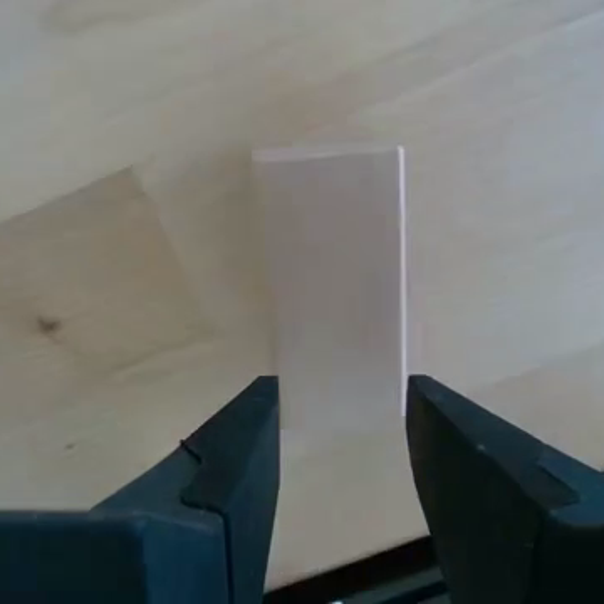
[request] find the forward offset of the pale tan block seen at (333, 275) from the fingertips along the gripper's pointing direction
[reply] Around 1.8 inches.
